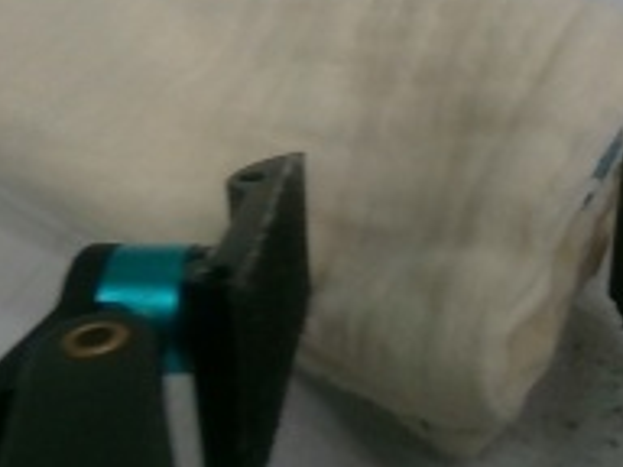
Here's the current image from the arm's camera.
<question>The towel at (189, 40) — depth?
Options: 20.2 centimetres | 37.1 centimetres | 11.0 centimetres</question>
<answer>11.0 centimetres</answer>
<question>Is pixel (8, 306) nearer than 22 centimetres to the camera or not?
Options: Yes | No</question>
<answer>Yes</answer>
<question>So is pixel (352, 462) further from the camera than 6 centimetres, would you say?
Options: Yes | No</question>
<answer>Yes</answer>
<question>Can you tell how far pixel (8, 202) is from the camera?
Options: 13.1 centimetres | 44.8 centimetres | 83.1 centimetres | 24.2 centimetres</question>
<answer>13.1 centimetres</answer>
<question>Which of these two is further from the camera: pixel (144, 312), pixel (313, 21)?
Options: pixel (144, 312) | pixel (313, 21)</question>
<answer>pixel (313, 21)</answer>
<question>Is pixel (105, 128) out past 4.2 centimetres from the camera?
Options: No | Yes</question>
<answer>Yes</answer>
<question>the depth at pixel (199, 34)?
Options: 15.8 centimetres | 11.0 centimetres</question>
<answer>11.0 centimetres</answer>
